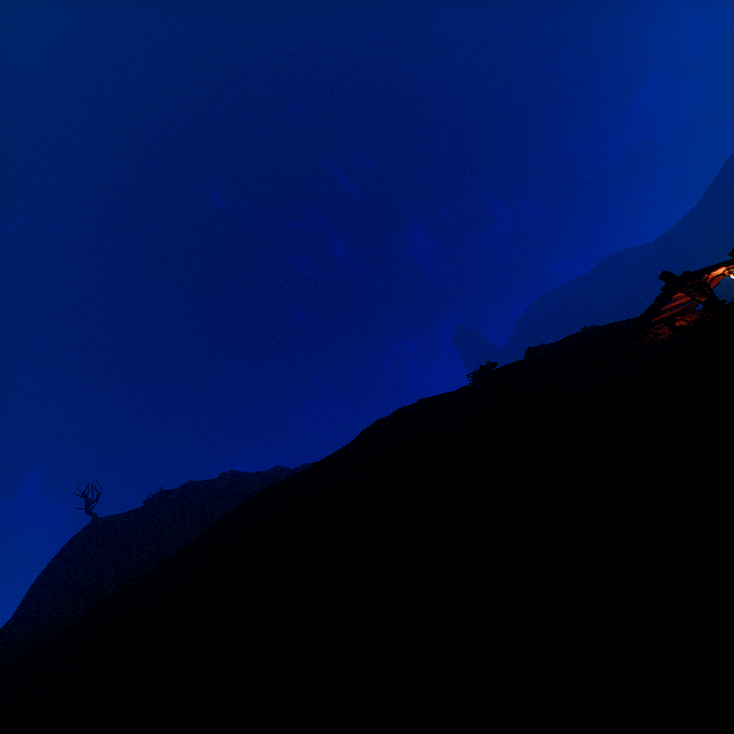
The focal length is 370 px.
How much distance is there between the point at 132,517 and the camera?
29078mm

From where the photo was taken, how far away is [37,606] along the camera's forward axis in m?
22.0

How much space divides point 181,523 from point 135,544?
304 cm

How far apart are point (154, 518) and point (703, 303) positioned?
34.5 m

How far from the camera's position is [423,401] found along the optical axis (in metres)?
14.1

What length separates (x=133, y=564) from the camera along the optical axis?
22.6 metres

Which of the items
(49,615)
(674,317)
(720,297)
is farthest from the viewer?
(720,297)

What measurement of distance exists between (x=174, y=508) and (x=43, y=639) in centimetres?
1796

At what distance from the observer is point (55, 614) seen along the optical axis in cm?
1775

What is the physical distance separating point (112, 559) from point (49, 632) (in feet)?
45.9

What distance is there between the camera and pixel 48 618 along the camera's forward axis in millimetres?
17375

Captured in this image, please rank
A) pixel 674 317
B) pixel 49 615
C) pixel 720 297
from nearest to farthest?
1. pixel 674 317
2. pixel 49 615
3. pixel 720 297

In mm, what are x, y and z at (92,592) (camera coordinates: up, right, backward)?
(-12233, -14910, -19922)

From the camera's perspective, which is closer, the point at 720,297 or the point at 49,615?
the point at 49,615

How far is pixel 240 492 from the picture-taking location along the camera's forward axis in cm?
3188

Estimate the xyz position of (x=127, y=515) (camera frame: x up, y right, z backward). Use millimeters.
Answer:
(-11913, -19180, -29438)

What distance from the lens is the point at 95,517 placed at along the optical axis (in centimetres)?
3052

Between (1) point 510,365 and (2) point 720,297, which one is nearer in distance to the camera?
(1) point 510,365

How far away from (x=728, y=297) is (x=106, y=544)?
7656 cm

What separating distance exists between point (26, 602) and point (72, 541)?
15.4ft

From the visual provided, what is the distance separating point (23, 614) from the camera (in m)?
21.9

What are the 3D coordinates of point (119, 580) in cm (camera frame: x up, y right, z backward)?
(-1153, -1332, -1978)
